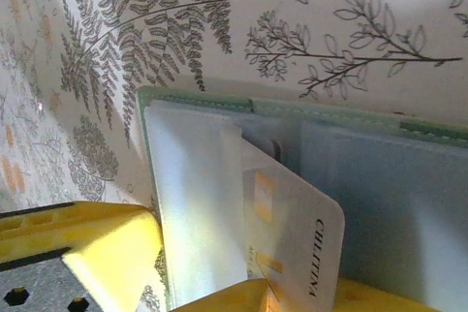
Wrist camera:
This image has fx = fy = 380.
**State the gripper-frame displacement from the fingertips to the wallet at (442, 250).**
1.2 inches right, 0.8 inches up, 0.3 inches back

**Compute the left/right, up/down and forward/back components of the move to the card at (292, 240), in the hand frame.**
0.0 inches left, 0.7 inches up, 0.0 inches back

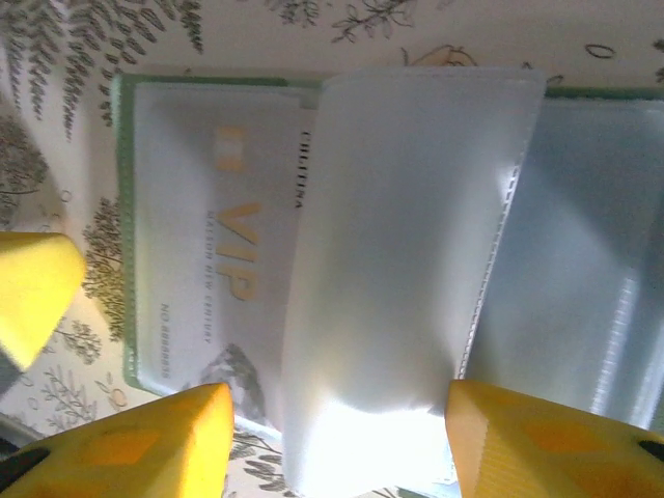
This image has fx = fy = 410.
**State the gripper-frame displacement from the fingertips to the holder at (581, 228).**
2.0 inches right, 1.6 inches up, 0.3 inches forward

